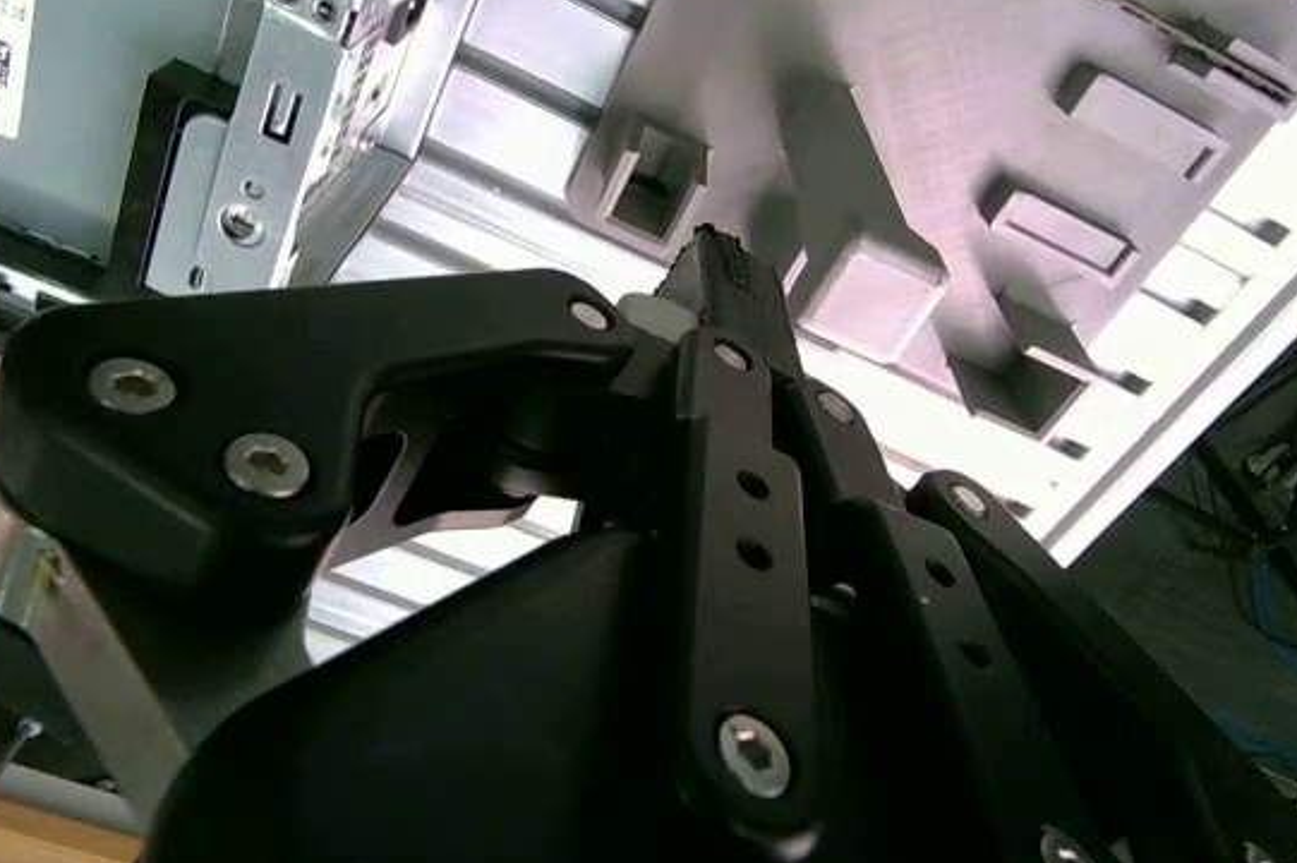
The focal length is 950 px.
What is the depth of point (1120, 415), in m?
0.41
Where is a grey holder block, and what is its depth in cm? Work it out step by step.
Pixel: (1132, 118)
Endpoints: (1068, 83), (1213, 163)
Size in the image = sqrt((1213 - 1068)^2 + (163 - 83)^2) = 166 px
True size: about 6.0 cm
Depth = focal length * true size / size in the image = 950 * 6.0 / 166 = 34.3 cm
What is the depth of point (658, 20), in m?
0.33
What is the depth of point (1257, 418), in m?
1.33
